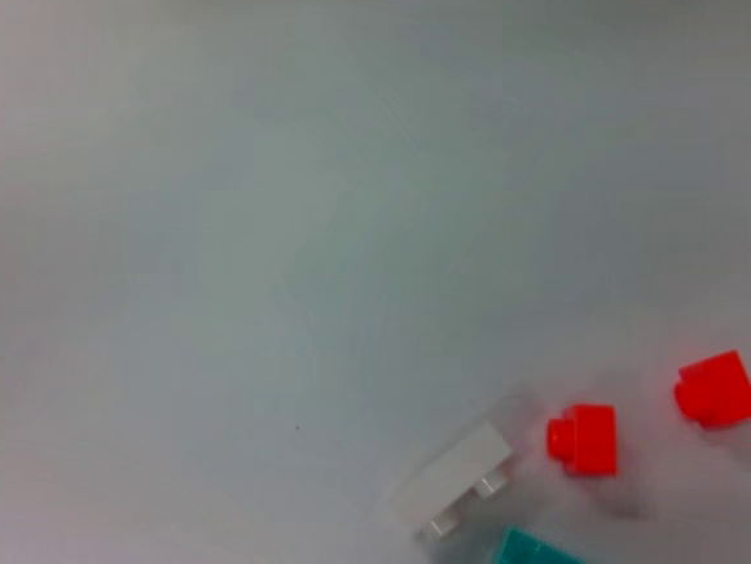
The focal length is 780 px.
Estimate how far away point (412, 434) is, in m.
0.20
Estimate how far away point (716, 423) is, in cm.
18.9
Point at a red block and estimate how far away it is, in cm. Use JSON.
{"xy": [712, 392], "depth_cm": 18.8}
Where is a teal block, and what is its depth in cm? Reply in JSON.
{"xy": [519, 541], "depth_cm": 18.6}
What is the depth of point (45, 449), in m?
0.21
